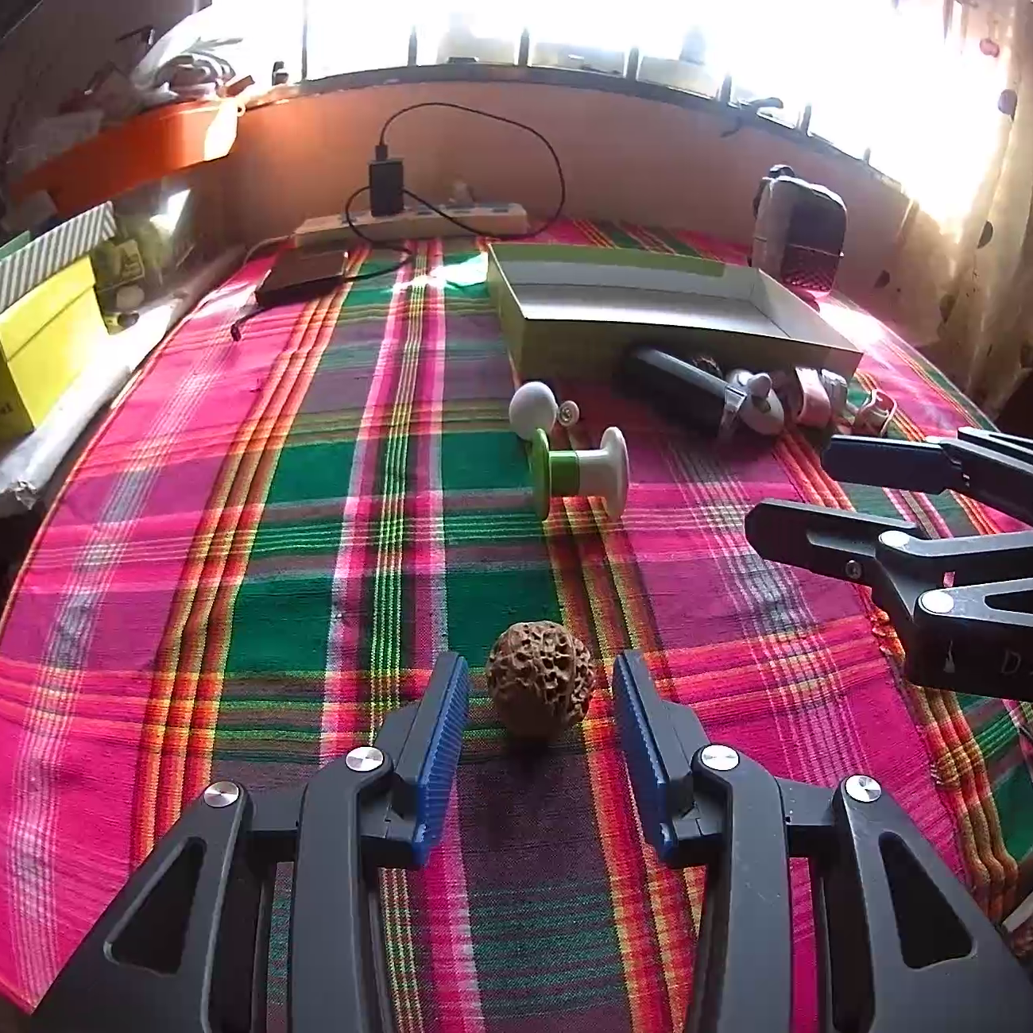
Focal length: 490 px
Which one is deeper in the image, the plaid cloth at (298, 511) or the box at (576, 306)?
The box.
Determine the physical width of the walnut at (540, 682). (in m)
Roughly 0.027 m.
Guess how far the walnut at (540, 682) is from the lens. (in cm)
Roughly 11.4 cm.
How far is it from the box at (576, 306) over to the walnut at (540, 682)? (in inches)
Roughly 11.2 in.
